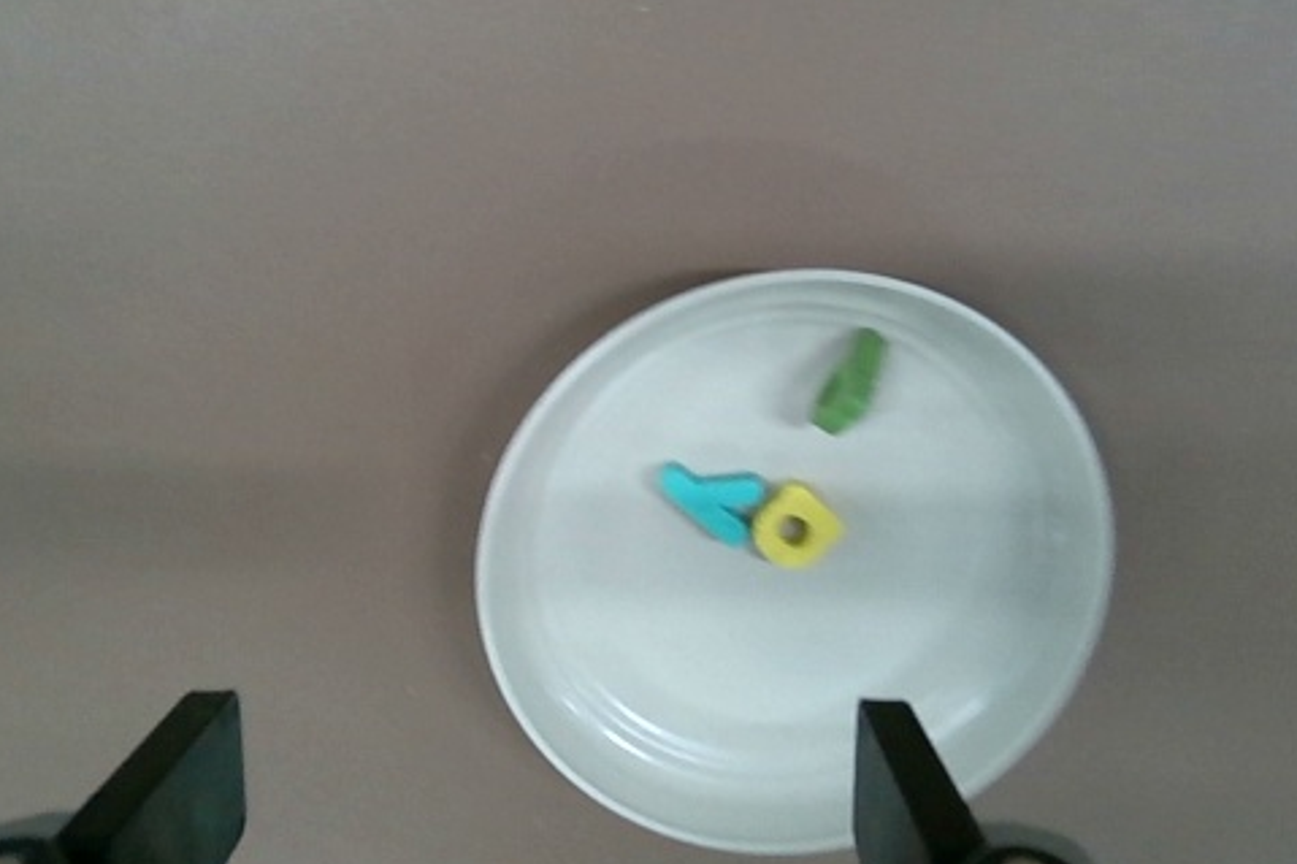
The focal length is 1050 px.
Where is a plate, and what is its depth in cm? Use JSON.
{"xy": [689, 675], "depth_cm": 35.6}
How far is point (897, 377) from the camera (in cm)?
33.1
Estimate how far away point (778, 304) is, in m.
0.32
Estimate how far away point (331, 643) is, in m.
0.36
